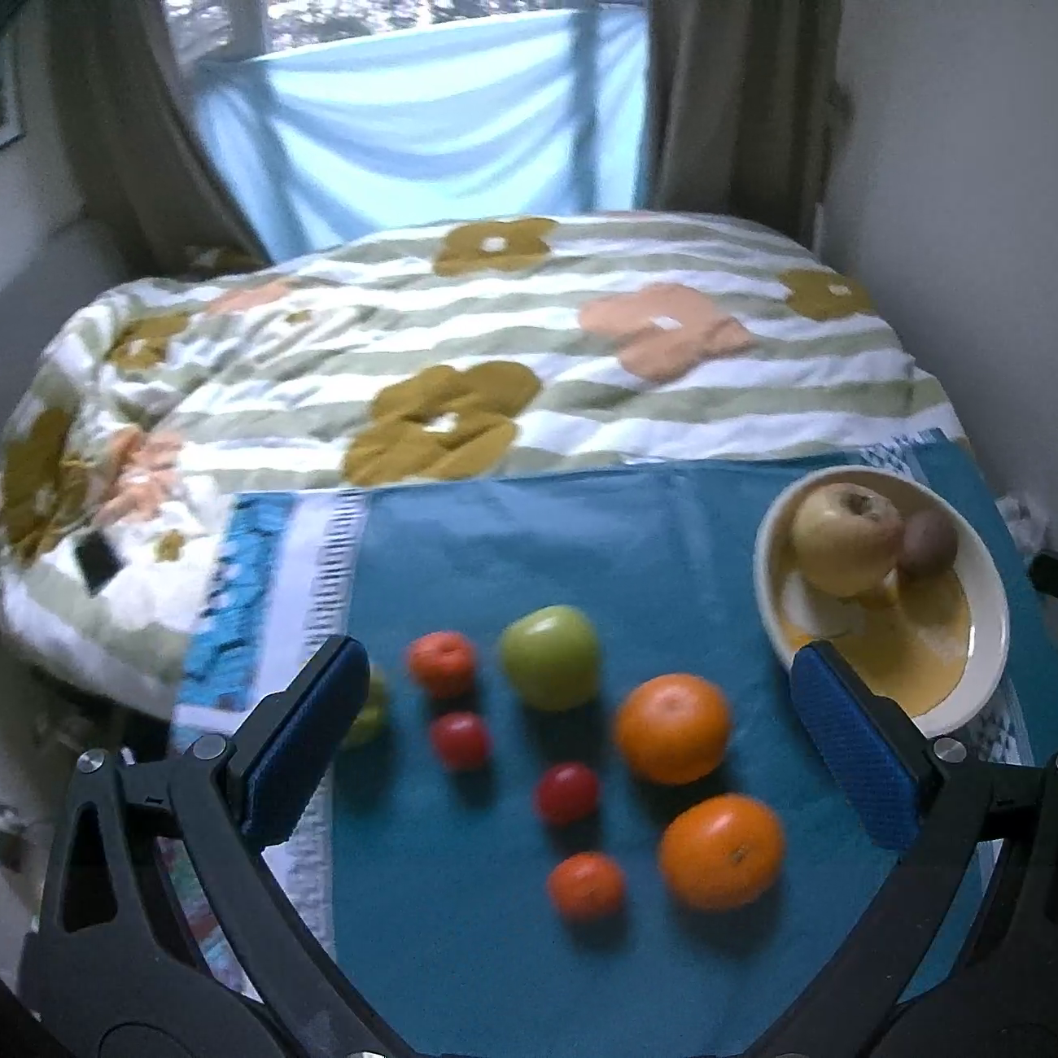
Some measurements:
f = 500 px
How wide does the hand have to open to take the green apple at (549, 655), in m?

0.050

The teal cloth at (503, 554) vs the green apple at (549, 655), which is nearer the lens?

green apple

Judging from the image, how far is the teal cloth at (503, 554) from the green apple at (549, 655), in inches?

4.1

